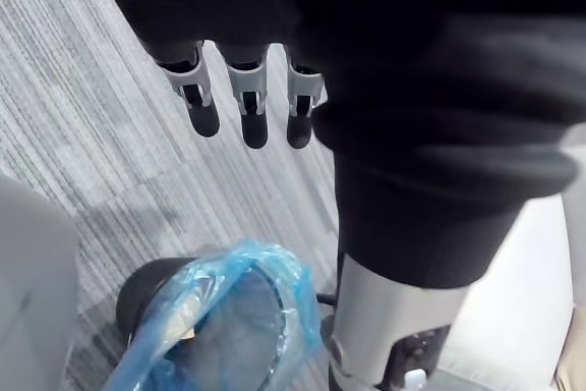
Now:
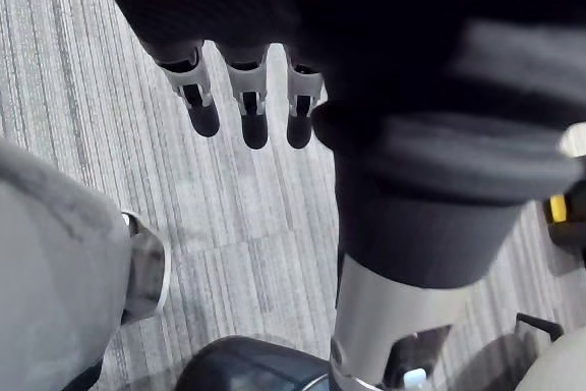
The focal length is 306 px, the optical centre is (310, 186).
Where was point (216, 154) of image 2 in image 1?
[83, 111]
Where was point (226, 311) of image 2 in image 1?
[144, 242]
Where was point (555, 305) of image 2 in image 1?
hidden
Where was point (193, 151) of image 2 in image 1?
[59, 114]
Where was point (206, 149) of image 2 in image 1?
[71, 109]
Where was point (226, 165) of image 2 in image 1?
[99, 121]
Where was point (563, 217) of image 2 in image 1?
hidden
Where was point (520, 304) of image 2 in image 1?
hidden
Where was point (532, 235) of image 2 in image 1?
hidden
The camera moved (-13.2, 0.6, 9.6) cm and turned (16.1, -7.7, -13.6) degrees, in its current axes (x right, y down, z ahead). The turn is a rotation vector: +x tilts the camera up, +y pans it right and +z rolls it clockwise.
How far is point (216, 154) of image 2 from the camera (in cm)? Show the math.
Same point in image 1: (83, 111)
Lens distortion: small
Without the rotation = (83, 111) rotated by (-16.1, 7.7, 13.6) degrees = (161, 160)
Parallax in x = 161 - 216 = -55 px
Pixels from centre = 161 - 310 = -149 px
Depth = (focal length * move right - pixels from centre * move ahead) / parallax = (306 * (-13.2) - (-149) * 9.6) / (-55) = (-4039.2 - (-1430.4)) / (-55) = -2608.8 / (-55) = 47.4 cm
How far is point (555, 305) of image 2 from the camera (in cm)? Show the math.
Same point in image 1: hidden, so can't triangulate
Depth ≈ 103.0 cm
